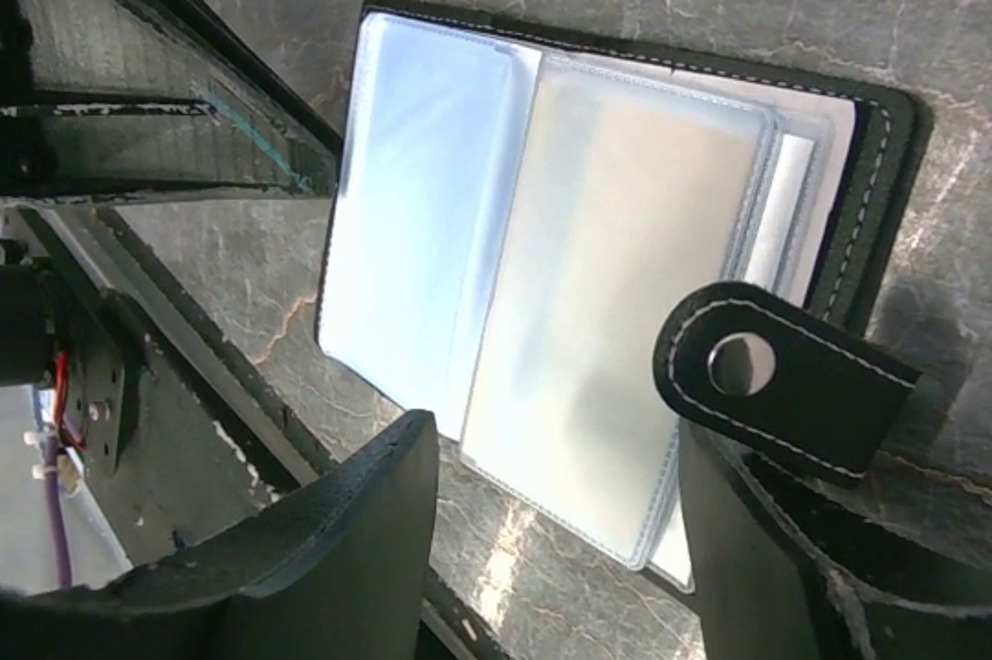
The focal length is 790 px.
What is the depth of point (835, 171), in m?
0.129
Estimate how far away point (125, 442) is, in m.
0.368
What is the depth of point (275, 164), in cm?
21.1
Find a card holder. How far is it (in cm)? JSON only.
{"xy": [576, 176], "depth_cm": 16.4}
